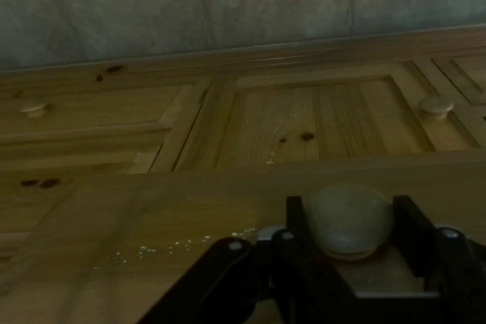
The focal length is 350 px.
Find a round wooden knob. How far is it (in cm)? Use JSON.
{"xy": [353, 219], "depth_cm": 16.0}
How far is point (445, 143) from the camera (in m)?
0.43
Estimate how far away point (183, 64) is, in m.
0.71
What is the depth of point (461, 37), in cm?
68.1
